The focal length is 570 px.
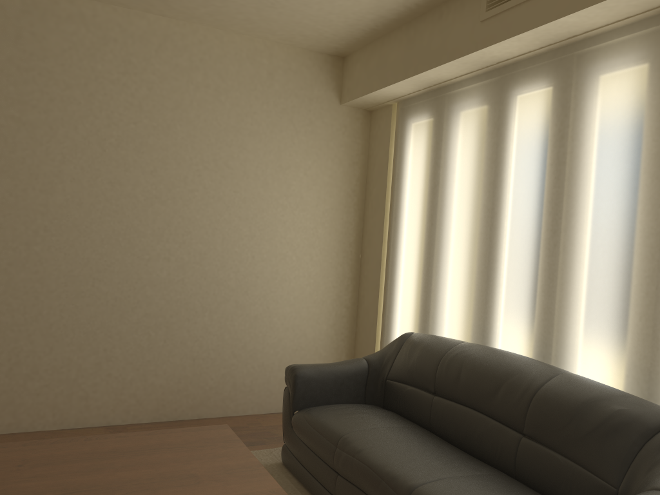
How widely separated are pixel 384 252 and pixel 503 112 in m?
1.62

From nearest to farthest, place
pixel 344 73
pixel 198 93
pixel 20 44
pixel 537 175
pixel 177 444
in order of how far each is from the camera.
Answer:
pixel 177 444, pixel 537 175, pixel 20 44, pixel 198 93, pixel 344 73

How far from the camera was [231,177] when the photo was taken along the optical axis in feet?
14.6

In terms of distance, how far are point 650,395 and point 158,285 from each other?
10.6ft

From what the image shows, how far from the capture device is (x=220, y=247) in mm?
4447

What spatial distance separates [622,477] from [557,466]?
0.29m

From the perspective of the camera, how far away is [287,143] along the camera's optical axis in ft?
15.3

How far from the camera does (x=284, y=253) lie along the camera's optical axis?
15.4 ft

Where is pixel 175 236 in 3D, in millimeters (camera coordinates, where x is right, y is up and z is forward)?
(-1160, 85, 4294)

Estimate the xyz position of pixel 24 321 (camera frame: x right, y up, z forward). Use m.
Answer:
(-2.07, -0.50, 3.87)

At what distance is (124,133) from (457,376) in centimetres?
283

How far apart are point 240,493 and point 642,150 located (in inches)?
90.7

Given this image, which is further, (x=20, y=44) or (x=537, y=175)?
(x=20, y=44)

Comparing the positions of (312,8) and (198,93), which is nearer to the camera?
(312,8)

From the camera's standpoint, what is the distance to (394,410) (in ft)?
11.7

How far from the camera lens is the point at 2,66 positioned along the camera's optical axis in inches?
148

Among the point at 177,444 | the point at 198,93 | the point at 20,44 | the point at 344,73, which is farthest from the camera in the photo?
the point at 344,73

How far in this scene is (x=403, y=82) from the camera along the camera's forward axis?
4046mm

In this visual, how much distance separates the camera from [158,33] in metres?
4.17

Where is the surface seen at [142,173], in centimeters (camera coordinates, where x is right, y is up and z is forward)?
(-137, 54, 417)

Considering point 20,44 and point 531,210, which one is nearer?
point 531,210

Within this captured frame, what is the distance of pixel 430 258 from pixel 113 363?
2.41m

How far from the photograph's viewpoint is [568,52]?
10.0ft
